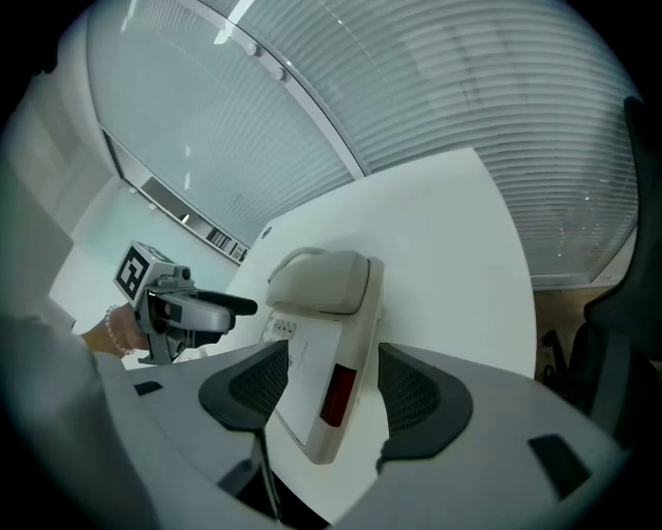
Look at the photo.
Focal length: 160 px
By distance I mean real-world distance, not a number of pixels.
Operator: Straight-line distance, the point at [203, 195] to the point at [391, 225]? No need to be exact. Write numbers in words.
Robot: Ninety-five centimetres
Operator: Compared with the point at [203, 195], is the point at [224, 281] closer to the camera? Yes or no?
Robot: No
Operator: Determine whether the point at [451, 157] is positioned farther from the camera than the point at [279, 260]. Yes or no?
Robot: No
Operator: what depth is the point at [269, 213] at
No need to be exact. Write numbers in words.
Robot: Sixty-seven centimetres
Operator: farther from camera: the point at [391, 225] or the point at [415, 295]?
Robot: The point at [391, 225]
